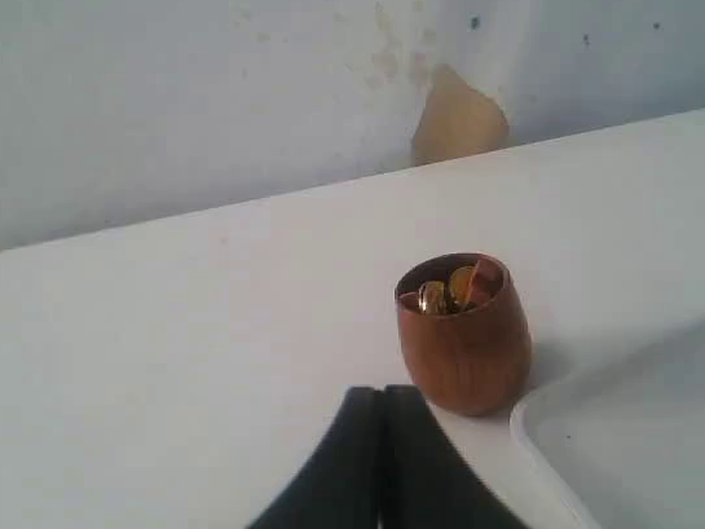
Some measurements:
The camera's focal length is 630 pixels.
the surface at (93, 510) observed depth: 38.1 centimetres.
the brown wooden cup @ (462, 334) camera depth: 33.3 centimetres.
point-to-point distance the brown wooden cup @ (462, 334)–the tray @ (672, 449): 11.5 centimetres.
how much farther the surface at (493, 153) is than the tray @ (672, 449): 40.2 centimetres.
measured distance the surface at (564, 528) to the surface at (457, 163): 48.3 centimetres.
